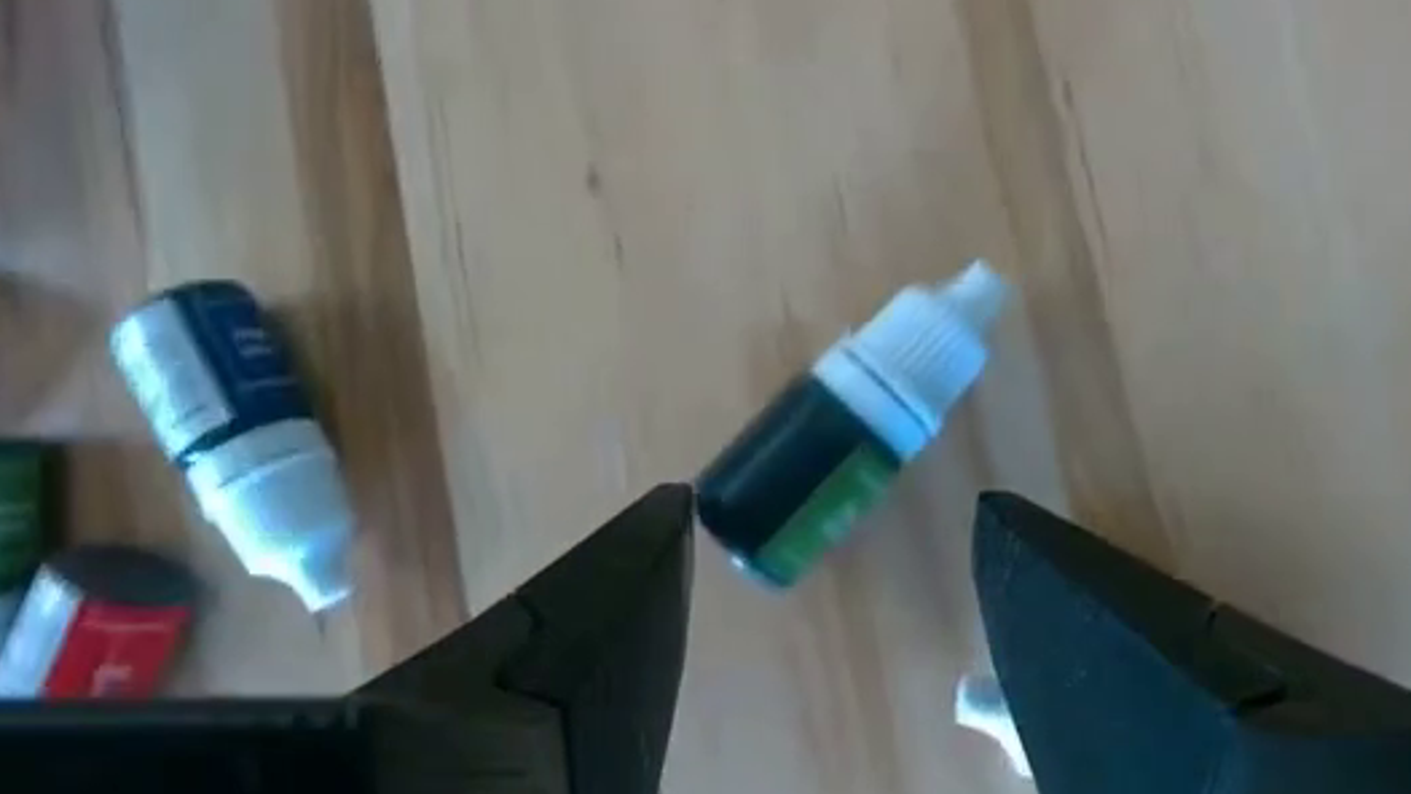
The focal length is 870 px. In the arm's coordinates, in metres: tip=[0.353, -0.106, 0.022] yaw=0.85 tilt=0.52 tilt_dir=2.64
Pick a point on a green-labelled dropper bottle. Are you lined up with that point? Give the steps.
Green-labelled dropper bottle: at (851, 438)
Going straight down, the gripper lands at: (851, 534)
Offset right in the picture ≈ 0.000 m
Offset up in the picture ≈ 0.012 m
Picture right, in the arm's axes = (cos(yaw), sin(yaw)) = (cos(0.85), sin(0.85)) = (0.660, 0.751)
Picture up, in the arm's axes = (-sin(yaw), cos(yaw)) = (-0.751, 0.660)
Move = offset right * picture right + offset up * picture up = 0.000 * (0.660, 0.751) + 0.012 * (-0.751, 0.660) = (-0.009, 0.008) m
Goal = tip + move = (0.353, -0.106) + (-0.009, 0.008) = (0.344, -0.098) m
Distance to move = sqrt((-0.009)^2 + 0.008^2) = 0.012 m
Lined up (within 0.02 m)? 0.012 < 0.02, so yes
